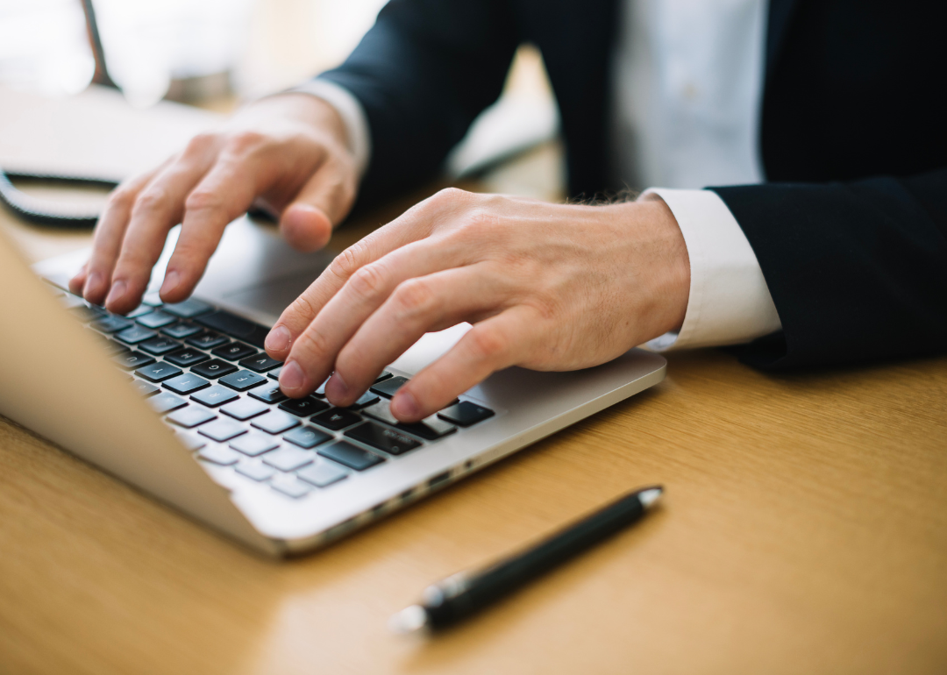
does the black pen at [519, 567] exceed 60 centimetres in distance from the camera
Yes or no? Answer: no
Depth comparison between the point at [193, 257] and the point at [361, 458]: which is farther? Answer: the point at [193, 257]
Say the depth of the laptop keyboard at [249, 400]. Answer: 44 centimetres
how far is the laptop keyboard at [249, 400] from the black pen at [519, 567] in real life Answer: 16 centimetres
